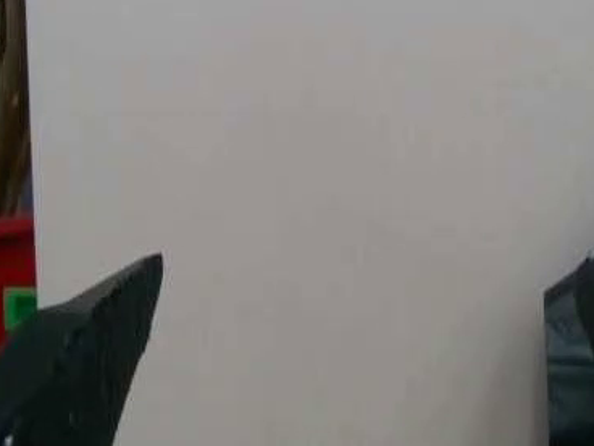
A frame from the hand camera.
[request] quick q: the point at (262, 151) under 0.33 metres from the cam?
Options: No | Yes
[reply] No
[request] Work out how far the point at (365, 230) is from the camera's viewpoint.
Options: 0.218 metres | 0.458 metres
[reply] 0.458 metres
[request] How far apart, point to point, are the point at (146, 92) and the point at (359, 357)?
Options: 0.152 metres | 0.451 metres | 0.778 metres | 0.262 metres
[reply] 0.262 metres
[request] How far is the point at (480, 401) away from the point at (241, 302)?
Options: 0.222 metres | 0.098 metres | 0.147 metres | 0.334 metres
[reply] 0.222 metres
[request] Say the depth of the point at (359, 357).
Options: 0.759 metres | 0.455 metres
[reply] 0.455 metres
